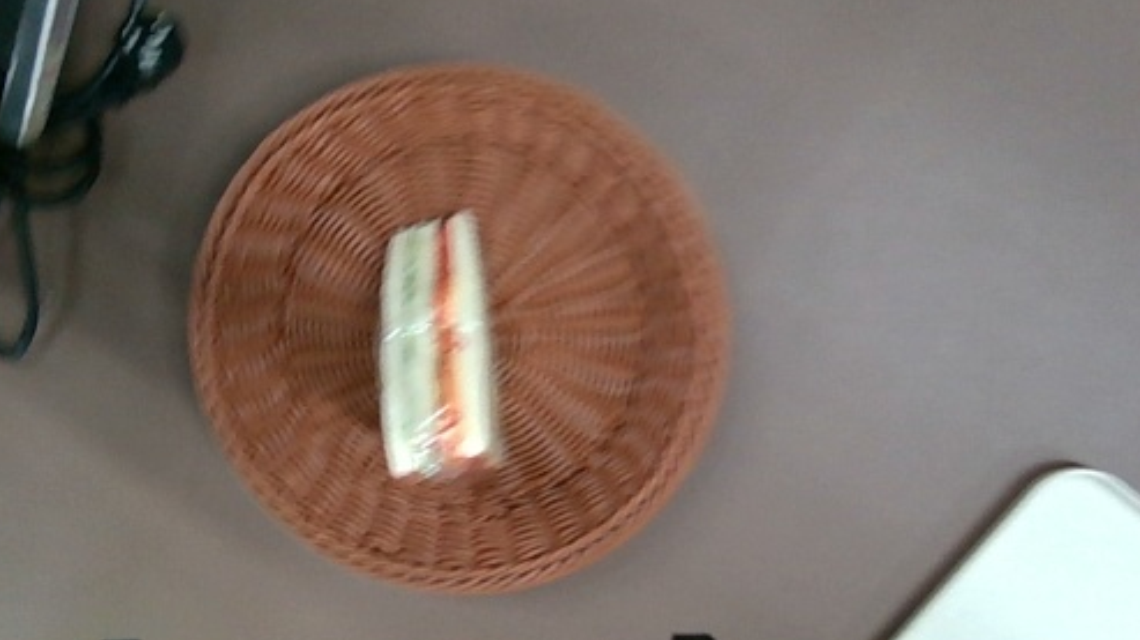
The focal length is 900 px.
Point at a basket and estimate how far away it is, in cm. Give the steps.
Pixel: (634, 414)
Edges: (193, 290), (724, 366)
Apparent size = √((724 - 193)² + (366 - 290)²) = 536 px
Real size ≈ 29.1 cm
Distance = focal length · real size / apparent size = 900 · 29.1 / 536 = 48.9 cm
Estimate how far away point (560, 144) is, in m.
0.497
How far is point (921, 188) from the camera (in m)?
0.519
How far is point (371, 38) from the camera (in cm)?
51.9
